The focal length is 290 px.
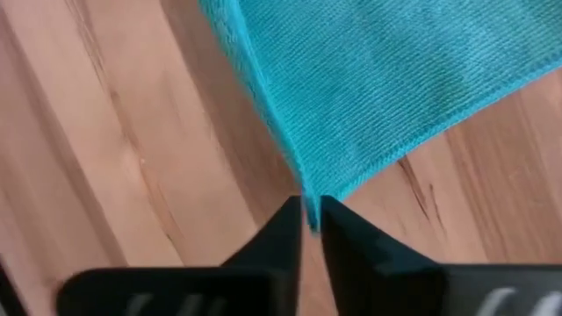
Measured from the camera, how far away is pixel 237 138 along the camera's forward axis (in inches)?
5.67

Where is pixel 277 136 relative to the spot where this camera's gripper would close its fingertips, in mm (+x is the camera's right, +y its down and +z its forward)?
(-15, -29, 27)

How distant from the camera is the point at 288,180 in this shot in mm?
143

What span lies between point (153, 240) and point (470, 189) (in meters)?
0.170

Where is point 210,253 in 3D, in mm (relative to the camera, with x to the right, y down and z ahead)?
(-43, 54, 160)

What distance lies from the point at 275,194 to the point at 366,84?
0.069 m

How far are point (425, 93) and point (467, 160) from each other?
0.119 feet

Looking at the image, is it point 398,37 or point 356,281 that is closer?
point 356,281

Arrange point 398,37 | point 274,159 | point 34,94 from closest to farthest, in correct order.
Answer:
point 398,37
point 274,159
point 34,94

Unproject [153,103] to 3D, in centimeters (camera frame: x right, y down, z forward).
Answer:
(-7.0, -2.9, 14.9)

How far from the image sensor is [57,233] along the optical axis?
0.588 feet

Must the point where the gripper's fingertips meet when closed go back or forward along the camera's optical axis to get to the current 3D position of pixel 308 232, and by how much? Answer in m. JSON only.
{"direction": "forward", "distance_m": 0.038}

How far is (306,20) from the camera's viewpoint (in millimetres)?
126

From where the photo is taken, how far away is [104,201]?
0.549 feet

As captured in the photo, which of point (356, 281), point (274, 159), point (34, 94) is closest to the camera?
point (356, 281)

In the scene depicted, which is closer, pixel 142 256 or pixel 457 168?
pixel 457 168

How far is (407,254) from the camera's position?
61 mm

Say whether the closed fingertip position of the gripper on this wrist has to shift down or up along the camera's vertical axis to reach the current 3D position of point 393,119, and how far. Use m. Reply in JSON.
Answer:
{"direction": "up", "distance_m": 0.035}

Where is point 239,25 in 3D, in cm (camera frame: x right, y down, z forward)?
(-2.2, -6.2, 13.1)

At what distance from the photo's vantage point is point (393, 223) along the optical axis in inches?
5.42

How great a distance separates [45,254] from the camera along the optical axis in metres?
0.185

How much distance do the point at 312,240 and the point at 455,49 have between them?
0.356ft

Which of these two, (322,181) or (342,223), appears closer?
(342,223)

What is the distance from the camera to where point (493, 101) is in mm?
117

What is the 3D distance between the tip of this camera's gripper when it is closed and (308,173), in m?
0.026

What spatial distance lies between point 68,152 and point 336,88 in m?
0.159

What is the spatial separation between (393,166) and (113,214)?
0.525 feet
